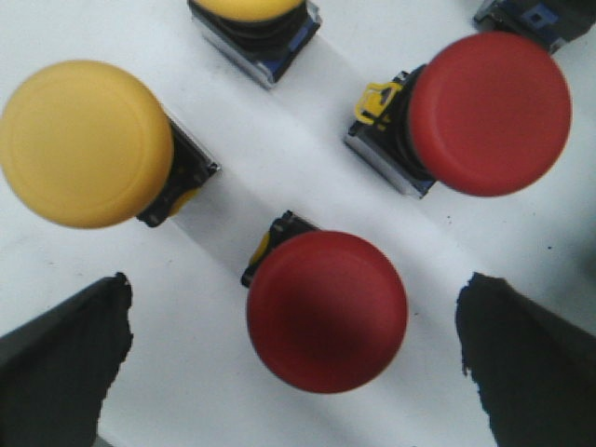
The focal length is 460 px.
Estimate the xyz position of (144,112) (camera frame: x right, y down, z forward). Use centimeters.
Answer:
(-3.4, -2.0, 10.2)

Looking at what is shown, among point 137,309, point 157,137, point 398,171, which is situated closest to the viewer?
point 157,137

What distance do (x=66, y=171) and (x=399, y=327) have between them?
83mm

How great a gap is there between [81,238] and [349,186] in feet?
0.34

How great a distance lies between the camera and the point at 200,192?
0.18 meters

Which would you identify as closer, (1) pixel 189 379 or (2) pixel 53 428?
(2) pixel 53 428

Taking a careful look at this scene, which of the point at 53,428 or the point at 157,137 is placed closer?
the point at 53,428

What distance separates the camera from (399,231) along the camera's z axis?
181 millimetres

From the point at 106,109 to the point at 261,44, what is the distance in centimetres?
5.9

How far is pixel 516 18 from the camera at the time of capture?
6.39 inches

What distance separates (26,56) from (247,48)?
0.293 ft

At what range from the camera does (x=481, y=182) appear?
10.6 cm

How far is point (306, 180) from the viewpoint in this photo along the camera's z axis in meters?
0.18

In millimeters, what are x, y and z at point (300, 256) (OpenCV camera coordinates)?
(0, 12, 106)

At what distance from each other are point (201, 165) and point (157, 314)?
2.75 inches

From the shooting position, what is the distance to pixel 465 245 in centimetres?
18.3

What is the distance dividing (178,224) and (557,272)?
0.15m

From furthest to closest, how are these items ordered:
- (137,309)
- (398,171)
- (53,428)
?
(137,309), (398,171), (53,428)

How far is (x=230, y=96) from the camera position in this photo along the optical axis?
17.6 cm

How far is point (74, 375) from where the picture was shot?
0.09 metres

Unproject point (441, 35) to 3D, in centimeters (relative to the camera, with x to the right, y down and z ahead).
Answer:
(5.6, -6.5, 17.9)

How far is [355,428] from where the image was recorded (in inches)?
7.17
